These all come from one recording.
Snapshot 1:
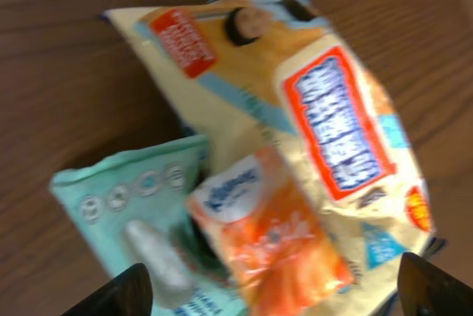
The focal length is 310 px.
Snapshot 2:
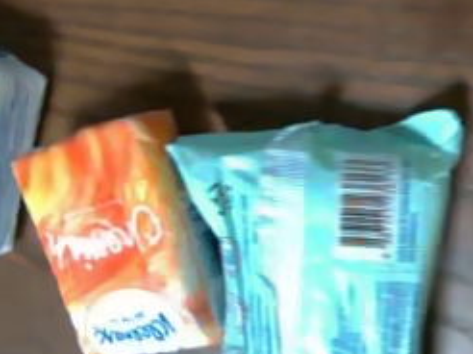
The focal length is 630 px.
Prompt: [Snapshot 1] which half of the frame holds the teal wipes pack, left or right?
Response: left

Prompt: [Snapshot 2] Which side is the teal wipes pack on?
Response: right

